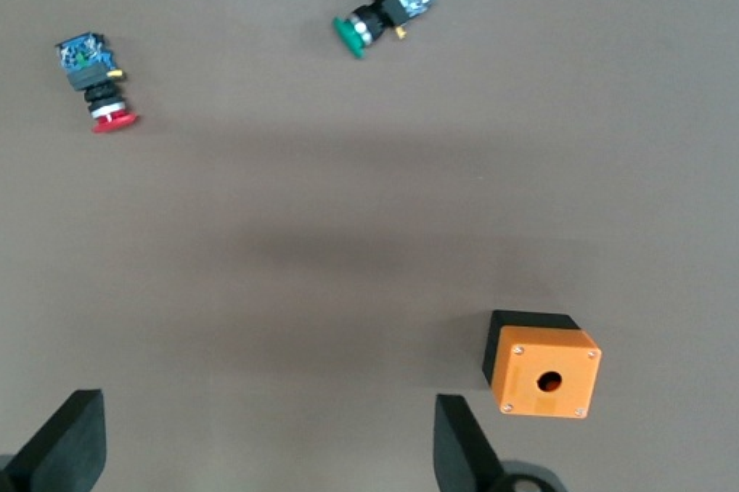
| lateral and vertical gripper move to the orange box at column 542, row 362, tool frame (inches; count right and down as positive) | 8.4, 4.6 |
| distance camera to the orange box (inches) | 19.0 |
